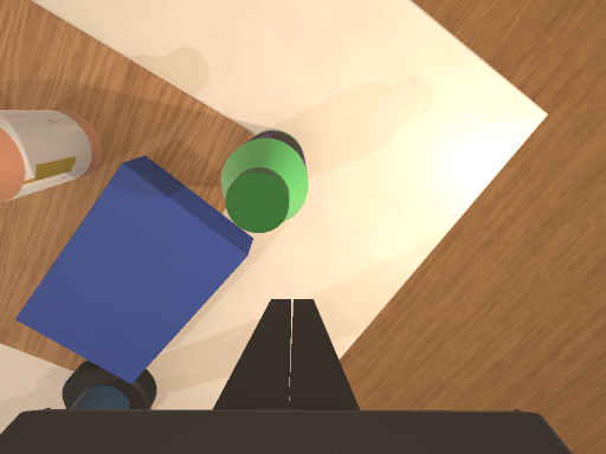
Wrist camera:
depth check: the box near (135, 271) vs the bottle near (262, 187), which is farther The box.
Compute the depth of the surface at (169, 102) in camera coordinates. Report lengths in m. 0.251 m.
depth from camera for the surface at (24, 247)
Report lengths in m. 0.293 m.
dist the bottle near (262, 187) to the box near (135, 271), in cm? 17.2 cm.
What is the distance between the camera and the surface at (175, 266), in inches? 10.2 in.
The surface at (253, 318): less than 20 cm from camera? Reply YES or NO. NO.
